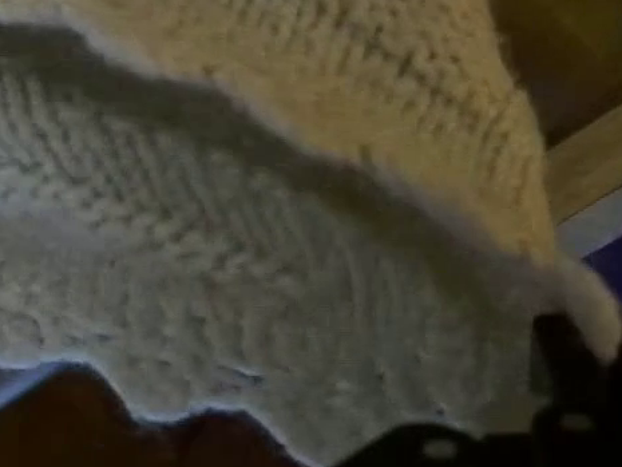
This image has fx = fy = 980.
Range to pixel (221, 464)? It's about 163 centimeters away.
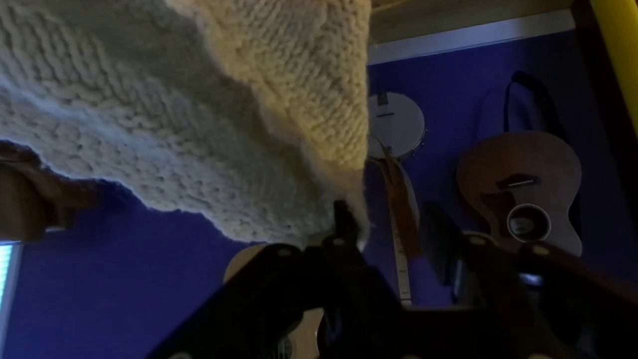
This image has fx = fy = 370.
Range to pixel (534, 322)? It's about 8 centimeters away.
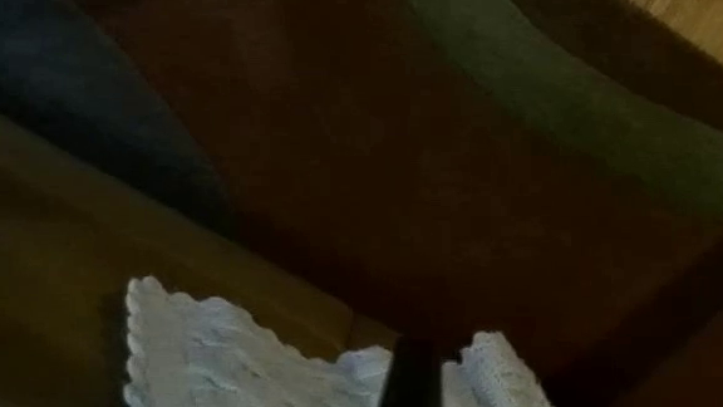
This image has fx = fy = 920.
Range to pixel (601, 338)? It's about 122 centimeters away.
